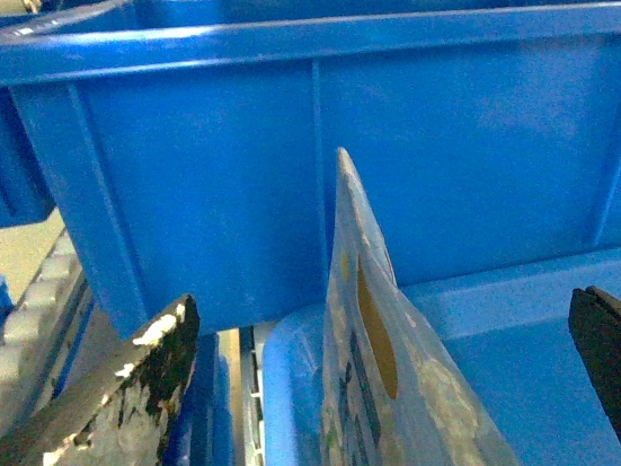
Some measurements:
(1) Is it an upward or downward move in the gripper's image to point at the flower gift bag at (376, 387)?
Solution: down
